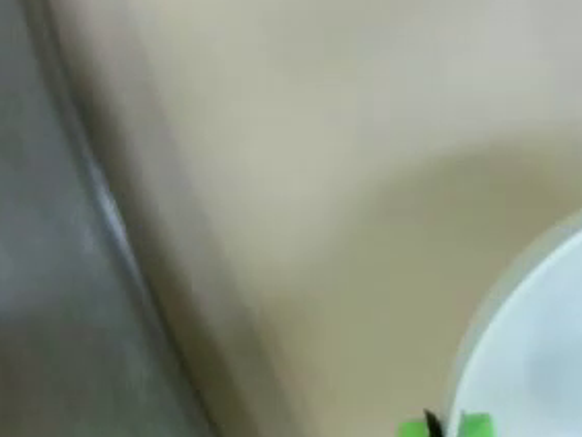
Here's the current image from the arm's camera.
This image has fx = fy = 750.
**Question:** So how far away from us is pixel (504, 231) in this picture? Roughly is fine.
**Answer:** Roughly 0.25 metres

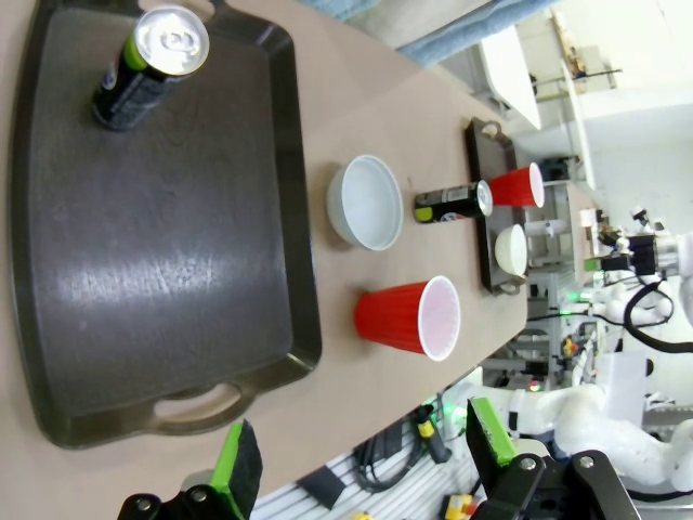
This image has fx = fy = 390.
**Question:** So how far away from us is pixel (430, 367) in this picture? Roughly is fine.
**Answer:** Roughly 0.64 metres

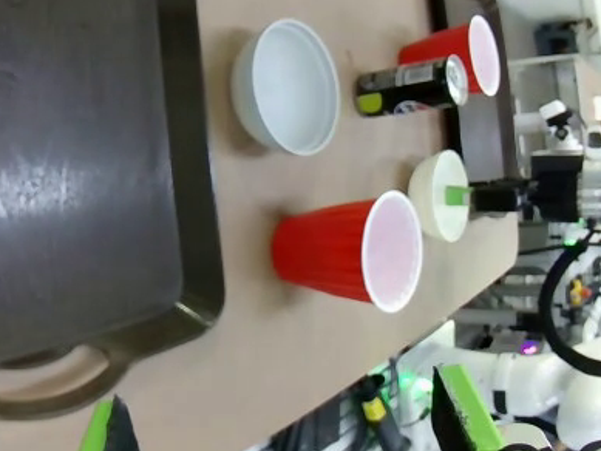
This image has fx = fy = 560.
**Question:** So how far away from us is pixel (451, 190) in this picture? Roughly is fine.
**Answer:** Roughly 0.69 metres

